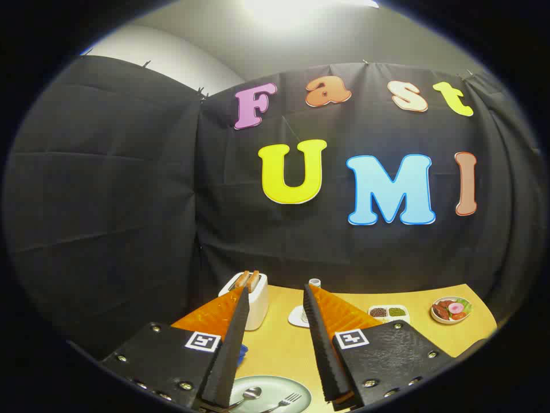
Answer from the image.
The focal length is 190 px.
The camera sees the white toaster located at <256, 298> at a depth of 0.464 meters.
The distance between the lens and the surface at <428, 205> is 0.553 meters.
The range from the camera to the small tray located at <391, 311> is 0.479 meters.
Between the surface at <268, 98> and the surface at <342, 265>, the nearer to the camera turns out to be the surface at <342, 265>.
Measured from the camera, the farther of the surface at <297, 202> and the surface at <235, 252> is the surface at <235, 252>.
